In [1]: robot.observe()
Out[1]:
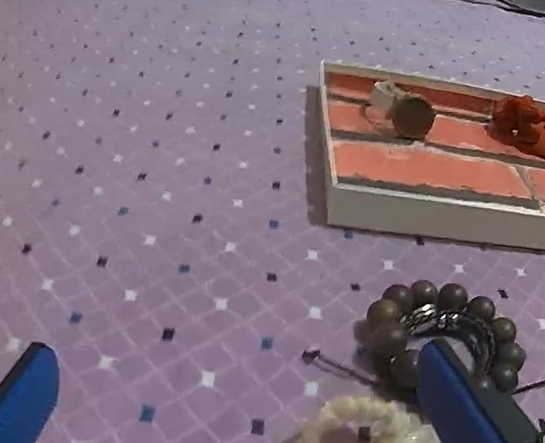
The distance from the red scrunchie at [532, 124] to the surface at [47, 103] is 51.5cm.
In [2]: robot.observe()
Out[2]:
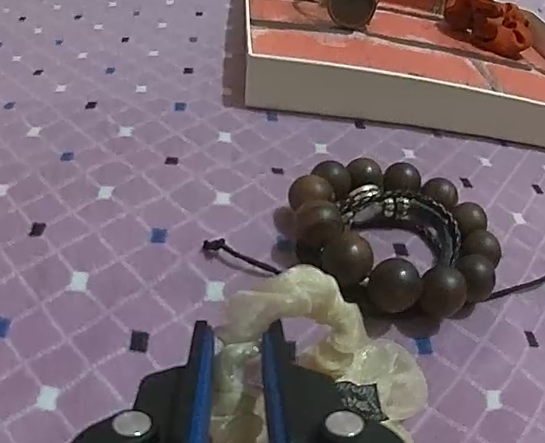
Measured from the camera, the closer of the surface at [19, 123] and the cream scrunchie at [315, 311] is the cream scrunchie at [315, 311].
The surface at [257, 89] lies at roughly 26.7cm from the camera.
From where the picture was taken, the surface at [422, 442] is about 14.5cm away.
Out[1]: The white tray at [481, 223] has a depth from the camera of 32.6cm.
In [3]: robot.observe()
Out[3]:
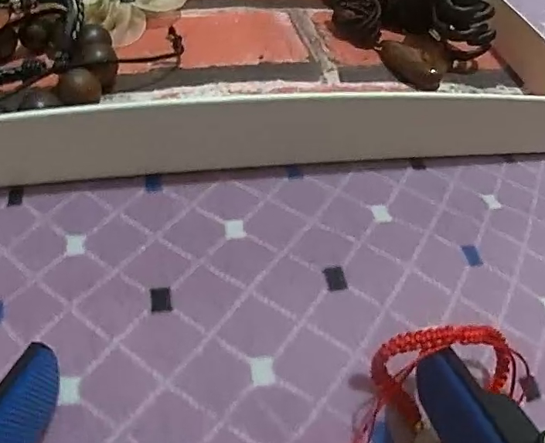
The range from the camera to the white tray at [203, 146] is 16.2cm.
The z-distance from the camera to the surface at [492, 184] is 18.7cm.
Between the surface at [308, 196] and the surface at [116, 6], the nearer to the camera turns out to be the surface at [308, 196].
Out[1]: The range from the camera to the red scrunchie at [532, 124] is 44.8cm.
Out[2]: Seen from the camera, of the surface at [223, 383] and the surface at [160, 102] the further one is the surface at [160, 102].
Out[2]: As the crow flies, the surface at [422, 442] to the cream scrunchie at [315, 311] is 6.9cm.
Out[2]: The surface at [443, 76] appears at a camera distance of 34.7cm.
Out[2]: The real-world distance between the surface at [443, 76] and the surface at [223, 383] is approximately 31.5cm.
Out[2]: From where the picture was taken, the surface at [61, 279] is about 17.0cm away.
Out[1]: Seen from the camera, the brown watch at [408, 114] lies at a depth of 43.5cm.
